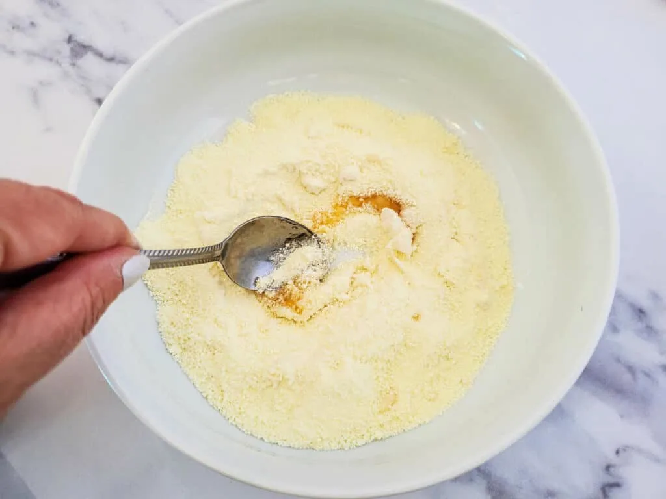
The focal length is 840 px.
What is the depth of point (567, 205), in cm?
36.8
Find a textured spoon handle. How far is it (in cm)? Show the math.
Pixel: (183, 256)
Endpoints: (142, 254), (221, 253)
Size in pixels = √((221 - 142)² + (254 - 253)²) = 79 px
Actual size ≈ 3.2 cm
Depth = focal length × actual size / size in pixels = 840 × 3.2 / 79 = 34.0 cm
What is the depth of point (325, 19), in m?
0.38
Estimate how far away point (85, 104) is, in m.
0.40
